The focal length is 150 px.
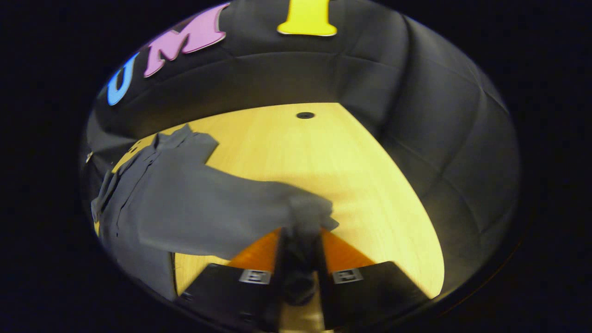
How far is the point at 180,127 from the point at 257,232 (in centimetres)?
62.5

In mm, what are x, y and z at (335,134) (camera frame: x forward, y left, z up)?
(307, -84, 89)

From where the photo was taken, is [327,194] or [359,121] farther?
[359,121]

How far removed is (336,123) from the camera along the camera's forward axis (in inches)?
13.82

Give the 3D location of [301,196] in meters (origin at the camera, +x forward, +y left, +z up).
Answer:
(0.177, -0.005, -0.035)

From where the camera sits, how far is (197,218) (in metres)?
0.154

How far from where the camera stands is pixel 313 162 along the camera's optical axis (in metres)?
0.239

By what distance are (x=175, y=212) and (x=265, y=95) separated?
0.468 meters

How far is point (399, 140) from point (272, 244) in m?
0.483

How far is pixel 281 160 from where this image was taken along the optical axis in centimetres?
24.8

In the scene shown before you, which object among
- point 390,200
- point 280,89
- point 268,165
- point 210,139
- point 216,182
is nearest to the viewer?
point 390,200

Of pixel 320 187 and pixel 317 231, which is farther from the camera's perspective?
pixel 320 187

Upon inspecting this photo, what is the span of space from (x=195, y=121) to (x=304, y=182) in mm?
560

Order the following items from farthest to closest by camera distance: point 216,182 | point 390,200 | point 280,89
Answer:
point 280,89 > point 216,182 > point 390,200

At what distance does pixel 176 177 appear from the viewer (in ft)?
0.680

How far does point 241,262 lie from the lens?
0.246 ft

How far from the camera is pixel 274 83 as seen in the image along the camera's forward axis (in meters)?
0.401

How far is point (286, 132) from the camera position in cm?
32.4

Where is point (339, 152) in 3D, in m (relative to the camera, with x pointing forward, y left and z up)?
(0.254, -0.076, 0.037)

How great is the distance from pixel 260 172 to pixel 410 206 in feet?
0.754

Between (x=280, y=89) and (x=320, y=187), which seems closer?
(x=320, y=187)

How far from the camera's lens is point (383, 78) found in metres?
0.336

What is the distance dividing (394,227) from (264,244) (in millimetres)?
144
